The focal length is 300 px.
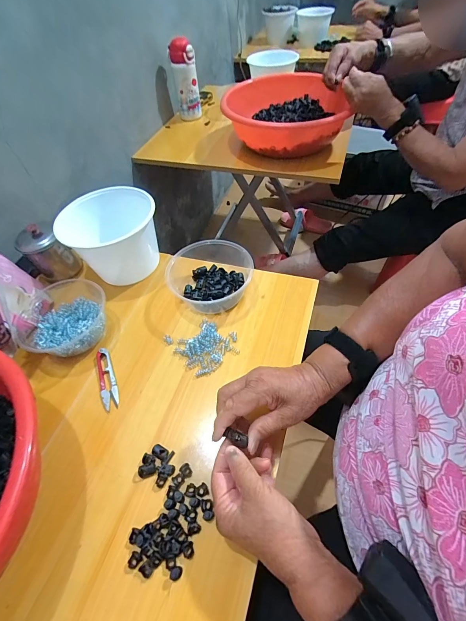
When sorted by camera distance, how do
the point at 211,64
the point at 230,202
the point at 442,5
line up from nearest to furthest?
the point at 442,5 < the point at 211,64 < the point at 230,202

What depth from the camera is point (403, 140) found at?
0.68 meters

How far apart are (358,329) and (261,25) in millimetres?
1743

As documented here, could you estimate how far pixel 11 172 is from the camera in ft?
1.88

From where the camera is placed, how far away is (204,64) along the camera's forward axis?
3.745 ft

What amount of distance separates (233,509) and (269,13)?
1.89 metres

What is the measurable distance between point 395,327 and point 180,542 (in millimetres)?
330

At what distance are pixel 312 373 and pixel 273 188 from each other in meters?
1.28

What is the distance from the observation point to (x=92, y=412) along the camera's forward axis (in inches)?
16.33

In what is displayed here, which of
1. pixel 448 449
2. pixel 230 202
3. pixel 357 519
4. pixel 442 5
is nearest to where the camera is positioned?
pixel 448 449

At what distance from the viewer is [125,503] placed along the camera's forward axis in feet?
1.13

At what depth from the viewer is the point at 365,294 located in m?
1.09

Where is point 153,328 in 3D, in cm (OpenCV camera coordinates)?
(-13.5, 3.2, 50.0)

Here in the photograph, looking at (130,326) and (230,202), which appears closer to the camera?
(130,326)

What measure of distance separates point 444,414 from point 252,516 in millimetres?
185

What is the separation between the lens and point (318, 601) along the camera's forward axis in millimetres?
219

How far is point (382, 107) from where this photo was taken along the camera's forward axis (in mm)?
665

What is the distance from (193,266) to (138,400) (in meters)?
0.27

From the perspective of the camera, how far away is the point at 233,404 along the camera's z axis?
0.32m

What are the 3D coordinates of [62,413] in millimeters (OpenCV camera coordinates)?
(-244, 147, 422)

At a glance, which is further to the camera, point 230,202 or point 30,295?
point 230,202

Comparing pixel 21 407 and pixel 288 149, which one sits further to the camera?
pixel 288 149

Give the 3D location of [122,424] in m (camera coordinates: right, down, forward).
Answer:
(-0.151, 0.157, 0.402)
